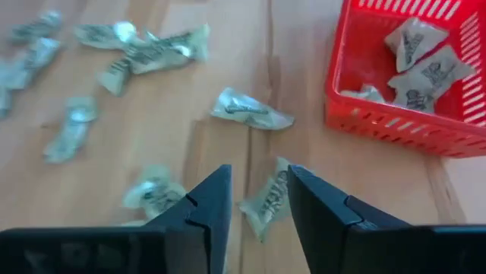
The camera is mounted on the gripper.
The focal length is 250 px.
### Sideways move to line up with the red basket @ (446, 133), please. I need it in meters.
0.098 to the right

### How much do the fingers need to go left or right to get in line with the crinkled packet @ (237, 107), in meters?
0.014 to the left

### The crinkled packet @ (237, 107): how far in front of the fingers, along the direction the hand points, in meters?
0.082

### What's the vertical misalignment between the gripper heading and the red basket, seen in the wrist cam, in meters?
0.011 up

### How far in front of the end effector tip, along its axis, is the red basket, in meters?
0.026

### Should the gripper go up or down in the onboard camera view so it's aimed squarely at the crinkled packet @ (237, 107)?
up

